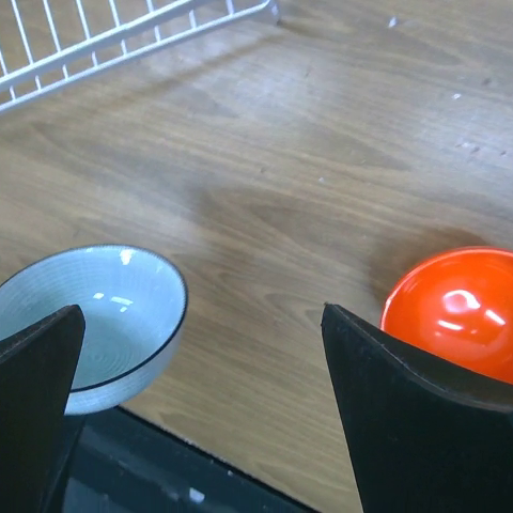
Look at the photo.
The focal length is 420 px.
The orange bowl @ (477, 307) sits 230 mm from the gripper's fingertips.
